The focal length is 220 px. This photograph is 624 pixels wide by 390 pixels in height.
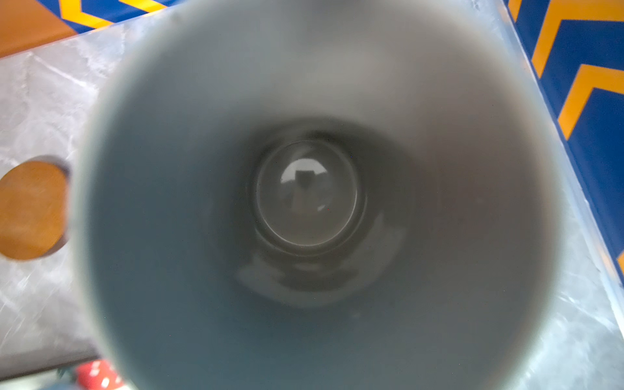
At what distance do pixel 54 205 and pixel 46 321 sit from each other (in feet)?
0.40

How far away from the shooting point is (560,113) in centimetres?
28.0

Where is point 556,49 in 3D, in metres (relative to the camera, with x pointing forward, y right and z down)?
(0.269, 0.310, -0.160)

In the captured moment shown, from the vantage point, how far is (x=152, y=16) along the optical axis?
0.29 metres

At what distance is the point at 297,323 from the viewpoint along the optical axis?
0.258 ft

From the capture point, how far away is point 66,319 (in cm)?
24.5

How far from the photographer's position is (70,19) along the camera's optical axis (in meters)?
0.30

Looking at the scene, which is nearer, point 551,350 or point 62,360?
point 551,350

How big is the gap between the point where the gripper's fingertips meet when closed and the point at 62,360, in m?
0.33

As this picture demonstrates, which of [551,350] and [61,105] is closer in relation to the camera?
[551,350]

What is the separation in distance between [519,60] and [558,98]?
0.07m

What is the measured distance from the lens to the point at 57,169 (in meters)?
0.26

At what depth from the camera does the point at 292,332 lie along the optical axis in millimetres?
75

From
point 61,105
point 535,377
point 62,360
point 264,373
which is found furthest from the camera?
point 61,105

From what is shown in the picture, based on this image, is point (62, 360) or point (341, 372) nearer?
point (341, 372)

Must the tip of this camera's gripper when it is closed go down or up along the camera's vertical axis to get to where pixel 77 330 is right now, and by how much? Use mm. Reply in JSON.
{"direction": "down", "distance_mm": 97}

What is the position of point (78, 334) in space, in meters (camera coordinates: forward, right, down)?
(0.242, -0.250, 0.152)

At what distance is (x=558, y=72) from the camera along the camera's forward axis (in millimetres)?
273

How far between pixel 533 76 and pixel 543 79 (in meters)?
0.01

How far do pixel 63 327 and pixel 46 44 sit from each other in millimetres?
355

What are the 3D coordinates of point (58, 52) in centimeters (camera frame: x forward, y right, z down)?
(29.7, -33.5, -17.4)

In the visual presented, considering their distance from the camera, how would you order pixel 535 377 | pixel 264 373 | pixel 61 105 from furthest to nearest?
pixel 61 105
pixel 535 377
pixel 264 373

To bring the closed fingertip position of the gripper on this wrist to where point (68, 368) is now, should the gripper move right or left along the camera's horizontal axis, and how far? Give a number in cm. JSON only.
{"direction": "left", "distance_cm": 24.3}

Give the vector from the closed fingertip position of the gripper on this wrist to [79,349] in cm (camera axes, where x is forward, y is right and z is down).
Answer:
(14.5, -24.5, 11.5)

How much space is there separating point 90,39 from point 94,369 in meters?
0.38

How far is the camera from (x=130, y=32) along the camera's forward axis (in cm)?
29.3

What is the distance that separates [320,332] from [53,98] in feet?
1.40
